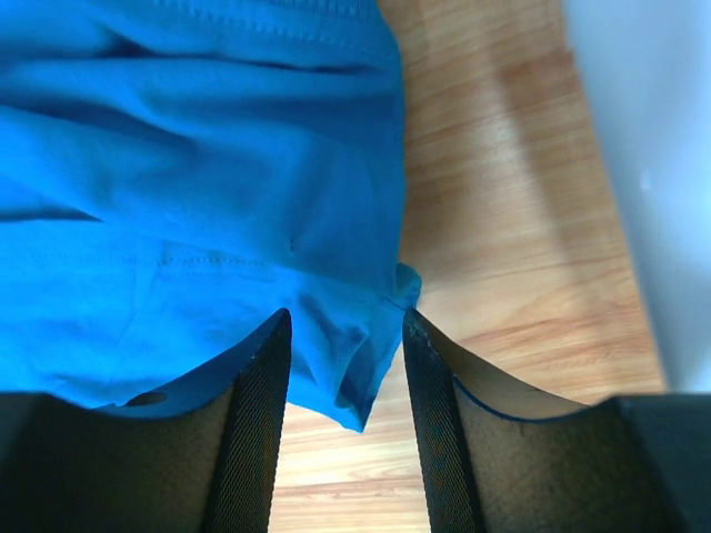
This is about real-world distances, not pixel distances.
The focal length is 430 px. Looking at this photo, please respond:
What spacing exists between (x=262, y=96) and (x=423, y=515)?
0.250 meters

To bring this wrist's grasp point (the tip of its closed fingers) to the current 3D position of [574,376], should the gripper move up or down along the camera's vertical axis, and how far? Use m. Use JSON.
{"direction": "down", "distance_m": 0.025}

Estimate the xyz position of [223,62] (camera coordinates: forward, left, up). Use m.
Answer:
(0.115, 0.034, 0.055)

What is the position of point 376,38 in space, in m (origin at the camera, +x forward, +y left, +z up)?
(0.110, -0.007, 0.058)

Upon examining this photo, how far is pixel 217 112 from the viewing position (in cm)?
12.1

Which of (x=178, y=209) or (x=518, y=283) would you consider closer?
(x=178, y=209)

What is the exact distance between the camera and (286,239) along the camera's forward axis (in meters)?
0.136

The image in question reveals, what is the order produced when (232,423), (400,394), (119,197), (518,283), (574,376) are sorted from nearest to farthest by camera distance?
(232,423) → (119,197) → (518,283) → (574,376) → (400,394)

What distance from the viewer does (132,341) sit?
0.169 metres

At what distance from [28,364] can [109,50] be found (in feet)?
0.439

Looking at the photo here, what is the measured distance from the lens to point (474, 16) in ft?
0.357

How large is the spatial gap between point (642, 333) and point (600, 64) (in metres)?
0.099

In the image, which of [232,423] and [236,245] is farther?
[236,245]

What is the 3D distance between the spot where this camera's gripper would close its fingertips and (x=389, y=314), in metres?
0.016

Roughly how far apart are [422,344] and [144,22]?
0.112 metres

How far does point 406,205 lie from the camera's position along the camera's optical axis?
0.142 metres

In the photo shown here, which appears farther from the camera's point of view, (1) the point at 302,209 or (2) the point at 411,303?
(2) the point at 411,303

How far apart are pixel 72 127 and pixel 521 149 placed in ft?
0.430

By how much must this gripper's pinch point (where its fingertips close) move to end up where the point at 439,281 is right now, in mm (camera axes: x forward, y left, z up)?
(8, -33, 14)

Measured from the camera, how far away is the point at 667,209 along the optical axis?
0.126m

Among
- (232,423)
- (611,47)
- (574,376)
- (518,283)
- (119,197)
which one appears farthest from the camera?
(574,376)

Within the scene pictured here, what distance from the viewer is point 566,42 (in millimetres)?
109

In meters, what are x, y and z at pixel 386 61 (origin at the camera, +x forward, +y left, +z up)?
(0.113, -0.009, 0.054)

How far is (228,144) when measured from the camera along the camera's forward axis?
125 millimetres

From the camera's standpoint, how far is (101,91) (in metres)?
0.119

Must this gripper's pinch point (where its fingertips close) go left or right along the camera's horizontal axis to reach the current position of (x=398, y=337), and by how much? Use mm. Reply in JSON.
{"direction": "right", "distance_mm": 19}

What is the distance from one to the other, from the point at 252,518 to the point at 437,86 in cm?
11.9
